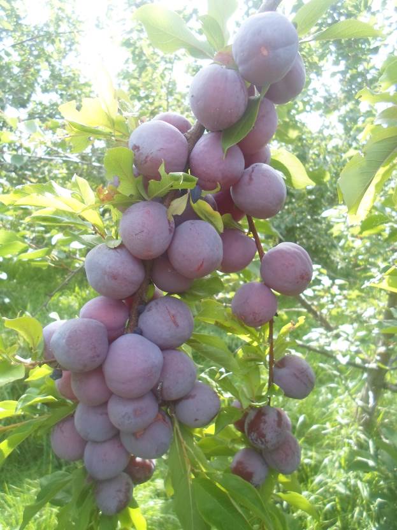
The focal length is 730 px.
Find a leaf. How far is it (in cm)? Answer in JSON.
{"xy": [170, 31], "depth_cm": 49.8}
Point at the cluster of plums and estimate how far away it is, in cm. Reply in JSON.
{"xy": [173, 261], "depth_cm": 47.8}
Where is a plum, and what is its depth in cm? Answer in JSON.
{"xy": [265, 48], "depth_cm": 44.4}
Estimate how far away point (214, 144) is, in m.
0.47
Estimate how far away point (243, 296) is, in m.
0.53
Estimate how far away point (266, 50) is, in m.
0.44
